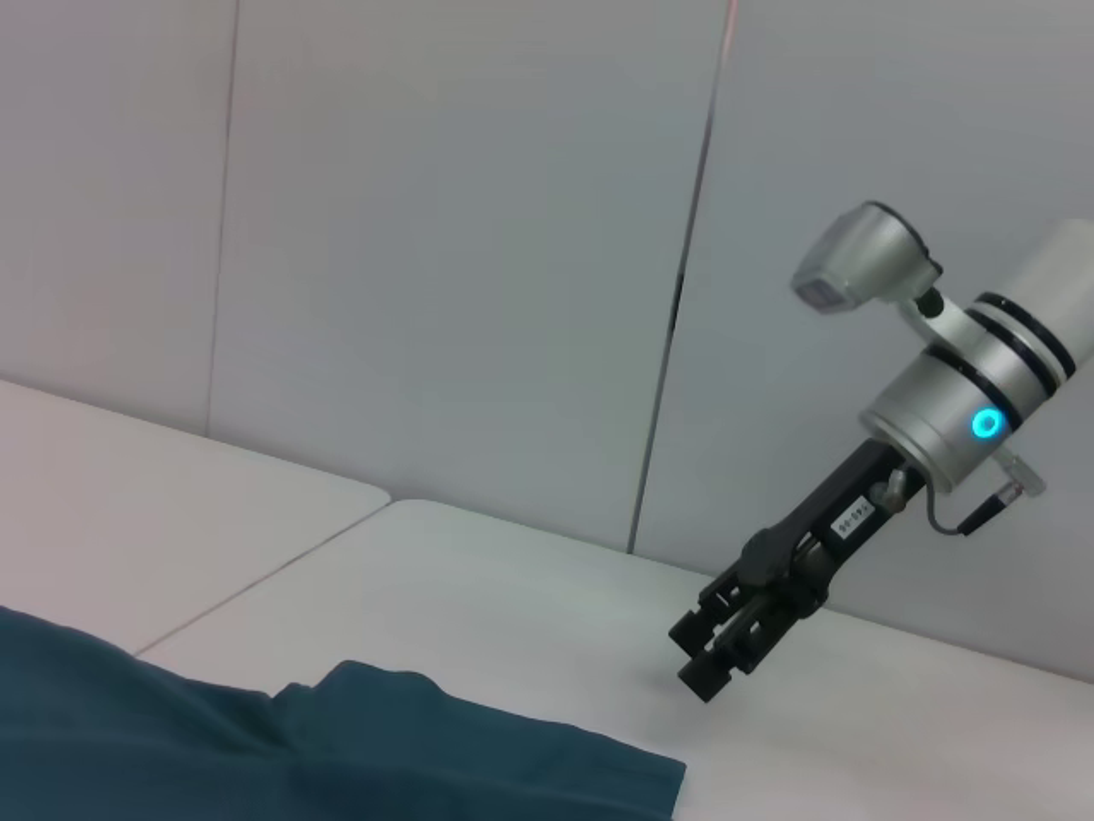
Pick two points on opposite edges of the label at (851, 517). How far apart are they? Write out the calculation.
Actual span: about 2.2 cm
Edge pixels: (837, 532), (868, 501)
Span in pixels = sqrt((868 - 837)^2 + (532 - 501)^2) = 44 px
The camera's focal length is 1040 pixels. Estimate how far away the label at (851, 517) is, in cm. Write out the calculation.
Depth = focal length * actual span / span in pixels = 1040 * 2.2 / 44 = 52.0 cm
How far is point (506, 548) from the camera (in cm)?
78.9
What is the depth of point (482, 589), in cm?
70.8
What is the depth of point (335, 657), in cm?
58.6
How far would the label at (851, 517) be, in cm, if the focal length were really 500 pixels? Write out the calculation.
Depth = focal length * actual span / span in pixels = 500 * 2.2 / 44 = 25.0 cm
